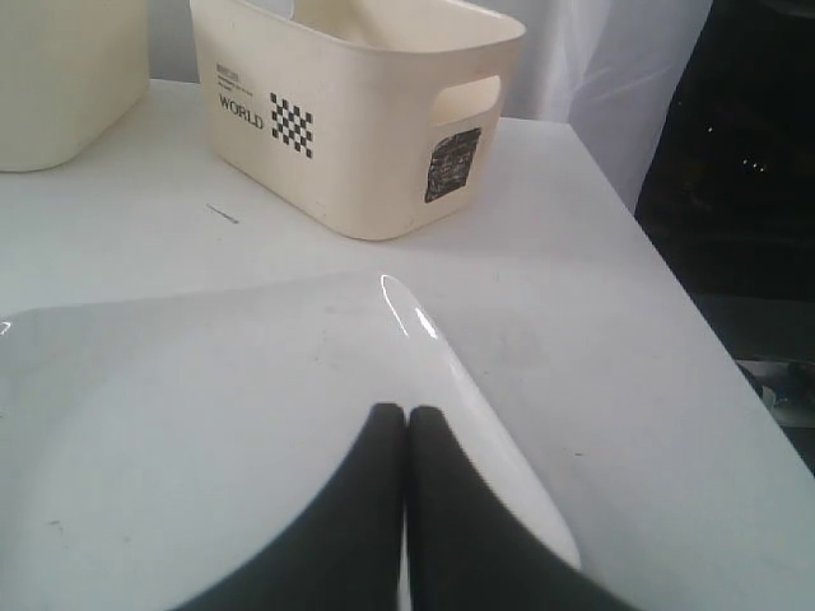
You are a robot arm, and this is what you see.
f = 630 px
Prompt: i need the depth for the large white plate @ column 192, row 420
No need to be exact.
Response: 32 centimetres

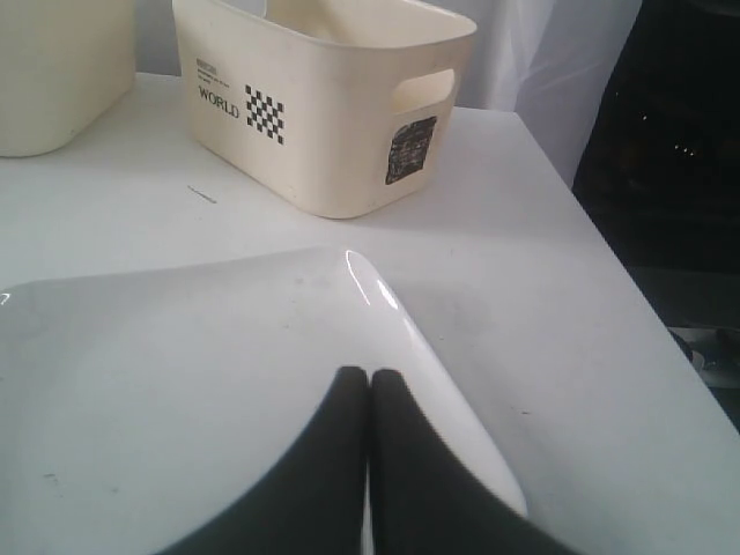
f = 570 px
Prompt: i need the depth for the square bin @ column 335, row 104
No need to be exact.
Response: 39 centimetres

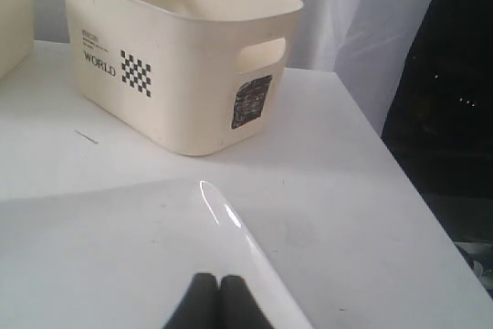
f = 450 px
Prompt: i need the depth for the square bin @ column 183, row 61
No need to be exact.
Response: 39 centimetres

